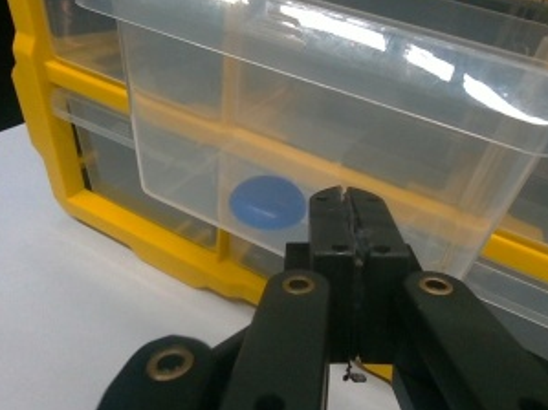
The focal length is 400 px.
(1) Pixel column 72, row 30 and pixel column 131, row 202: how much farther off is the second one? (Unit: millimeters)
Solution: 59 mm
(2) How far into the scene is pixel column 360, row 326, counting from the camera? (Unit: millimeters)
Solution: 81 mm
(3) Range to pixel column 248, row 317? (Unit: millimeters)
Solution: 254 mm
